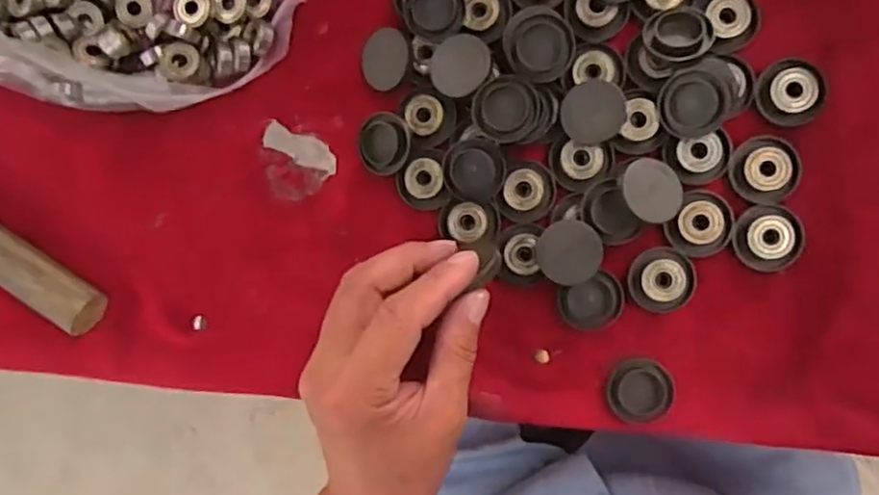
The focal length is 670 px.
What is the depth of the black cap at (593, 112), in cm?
34.6
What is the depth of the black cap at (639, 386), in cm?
35.0
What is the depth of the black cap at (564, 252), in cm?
34.8
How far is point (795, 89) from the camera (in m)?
0.332
